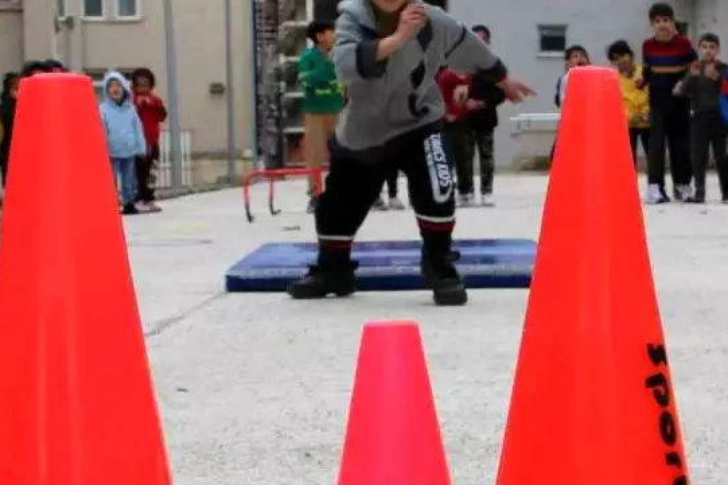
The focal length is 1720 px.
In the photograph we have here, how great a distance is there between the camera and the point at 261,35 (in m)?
74.6

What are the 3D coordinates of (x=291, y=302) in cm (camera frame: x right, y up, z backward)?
(-32, -27, -768)

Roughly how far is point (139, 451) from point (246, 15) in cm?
4827

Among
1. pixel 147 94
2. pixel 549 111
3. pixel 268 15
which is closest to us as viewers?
pixel 147 94

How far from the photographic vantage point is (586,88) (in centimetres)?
235

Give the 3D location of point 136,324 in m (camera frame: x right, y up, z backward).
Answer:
(-0.30, -0.11, -2.28)

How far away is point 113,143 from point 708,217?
6.58 meters

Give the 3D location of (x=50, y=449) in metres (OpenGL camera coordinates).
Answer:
(-0.39, -0.26, -2.17)

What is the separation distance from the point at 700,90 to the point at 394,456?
14.4 m

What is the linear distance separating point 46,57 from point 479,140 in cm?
2300

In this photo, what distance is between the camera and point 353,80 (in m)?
7.15

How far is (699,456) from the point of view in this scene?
13.6 ft

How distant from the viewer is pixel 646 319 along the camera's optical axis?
2.24 meters

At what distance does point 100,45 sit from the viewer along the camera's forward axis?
47675 millimetres

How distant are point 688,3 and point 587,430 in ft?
136

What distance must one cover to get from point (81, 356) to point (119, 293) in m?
0.11

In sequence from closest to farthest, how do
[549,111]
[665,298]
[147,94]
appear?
[665,298] < [147,94] < [549,111]

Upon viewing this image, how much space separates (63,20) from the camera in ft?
146

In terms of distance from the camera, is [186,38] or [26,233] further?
[186,38]

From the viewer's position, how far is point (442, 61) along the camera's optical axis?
728cm

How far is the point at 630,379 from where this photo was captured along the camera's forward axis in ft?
7.20

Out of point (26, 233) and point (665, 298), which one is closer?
point (26, 233)

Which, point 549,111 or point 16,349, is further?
point 549,111
